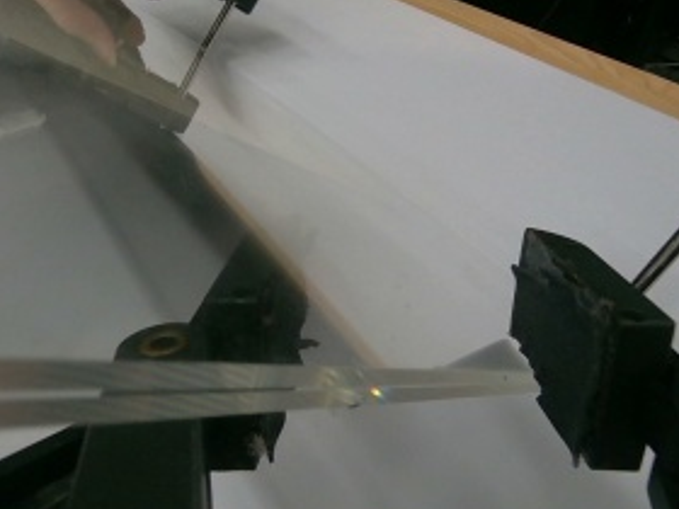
Prompt: the depth at point x=61, y=289 (centimetres)? Return JSON.
Response: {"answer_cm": 21.8}

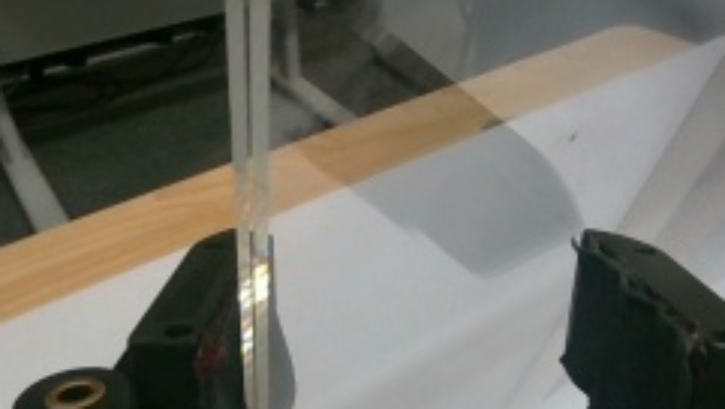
Prompt: the depth at point x=61, y=248 (centimetres)? Return JSON.
Response: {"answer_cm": 36.3}

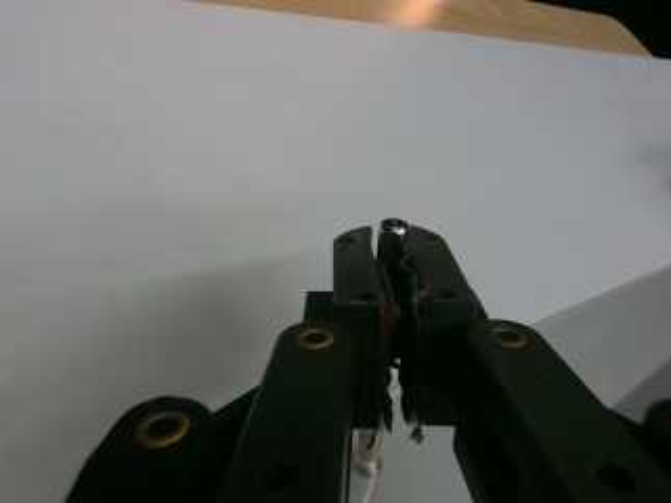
Prompt: the depth at point x=210, y=118 (centimetres)? Return JSON.
Response: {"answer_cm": 17.0}

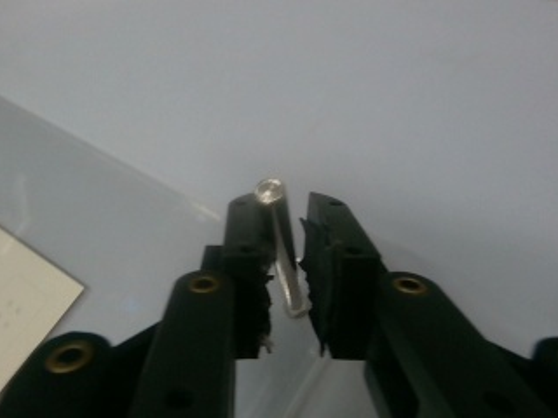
Prompt: the depth at point x=553, y=67 (centimetres)? Return JSON.
Response: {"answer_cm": 17.4}

